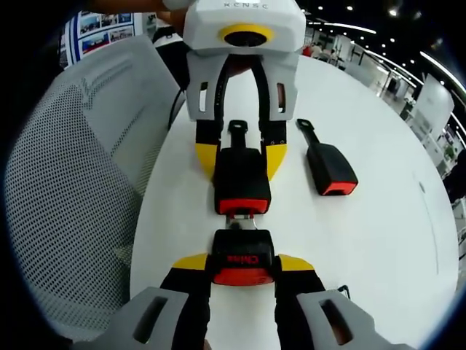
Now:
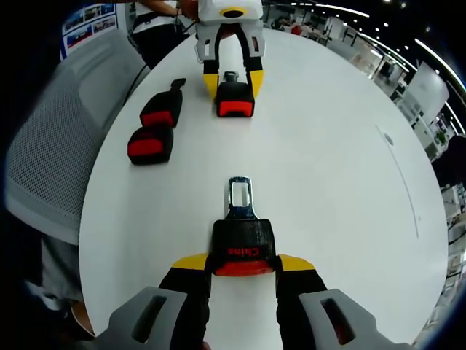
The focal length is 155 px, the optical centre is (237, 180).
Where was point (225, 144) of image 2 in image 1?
[321, 233]
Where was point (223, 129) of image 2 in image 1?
[316, 212]
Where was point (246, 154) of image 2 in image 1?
[340, 244]
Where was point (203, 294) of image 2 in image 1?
on the gripper
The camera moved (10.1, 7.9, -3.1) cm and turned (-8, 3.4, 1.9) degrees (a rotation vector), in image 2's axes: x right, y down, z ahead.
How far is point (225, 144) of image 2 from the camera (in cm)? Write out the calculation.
Match in image 1: (321, 233)
Lens distortion: too large to triangulate
Depth ≈ 18.8 cm
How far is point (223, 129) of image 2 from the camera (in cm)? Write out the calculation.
Match in image 1: (316, 212)
Lens distortion: too large to triangulate
Depth ≈ 19.9 cm
